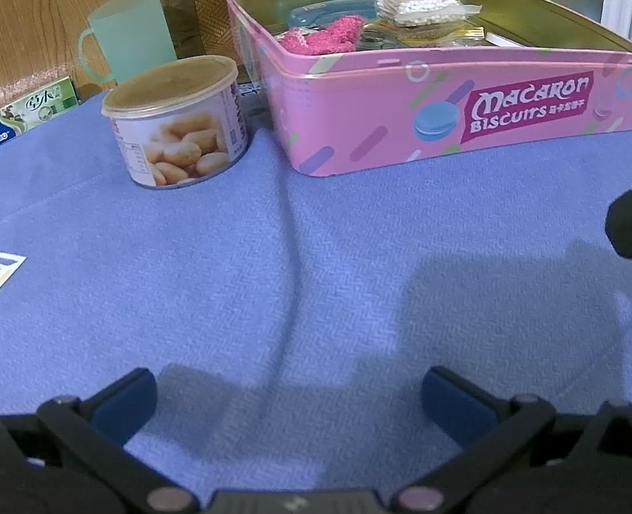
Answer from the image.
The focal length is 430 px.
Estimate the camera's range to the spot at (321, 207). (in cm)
Depth: 20.9 cm.
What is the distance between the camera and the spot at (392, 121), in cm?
It's 21.0 cm away.
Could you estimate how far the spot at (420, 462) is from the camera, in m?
The camera is 0.122 m from the spot at (420, 462).
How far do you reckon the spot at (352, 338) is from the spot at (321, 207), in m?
About 0.076 m apart.
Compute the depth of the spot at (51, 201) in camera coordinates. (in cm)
Somewhere near 24.2 cm.
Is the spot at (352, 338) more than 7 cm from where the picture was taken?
Yes
